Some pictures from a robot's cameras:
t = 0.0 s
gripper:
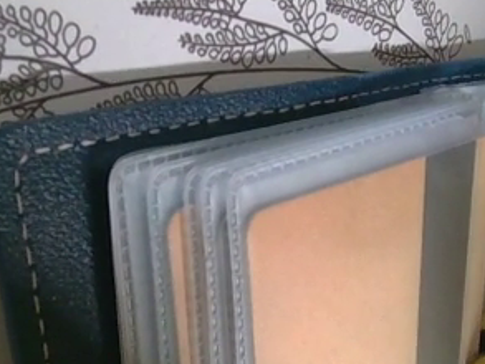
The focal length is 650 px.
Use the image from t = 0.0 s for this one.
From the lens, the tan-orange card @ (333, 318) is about 94 millimeters away.
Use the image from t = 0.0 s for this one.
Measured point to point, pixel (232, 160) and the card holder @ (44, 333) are 30 millimeters apart.
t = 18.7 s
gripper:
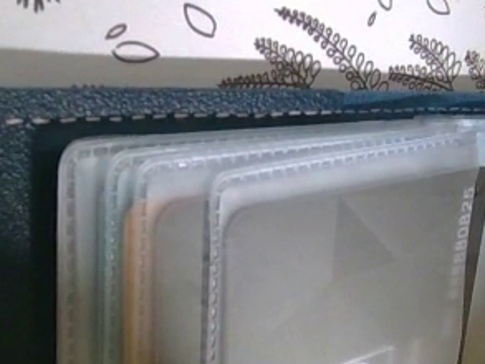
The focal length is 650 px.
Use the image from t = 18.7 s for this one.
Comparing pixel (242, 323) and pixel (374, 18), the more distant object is pixel (374, 18).
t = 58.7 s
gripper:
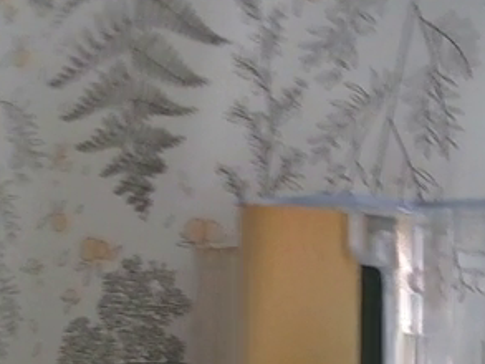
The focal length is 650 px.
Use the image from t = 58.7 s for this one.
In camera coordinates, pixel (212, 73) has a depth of 276 millimeters.
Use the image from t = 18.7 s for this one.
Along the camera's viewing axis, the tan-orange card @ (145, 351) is 77 millimeters out.
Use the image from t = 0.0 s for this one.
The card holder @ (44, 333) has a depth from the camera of 72 millimeters.
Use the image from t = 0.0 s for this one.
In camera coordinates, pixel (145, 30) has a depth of 83 millimeters.
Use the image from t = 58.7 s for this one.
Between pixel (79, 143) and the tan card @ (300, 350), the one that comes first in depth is the tan card @ (300, 350).
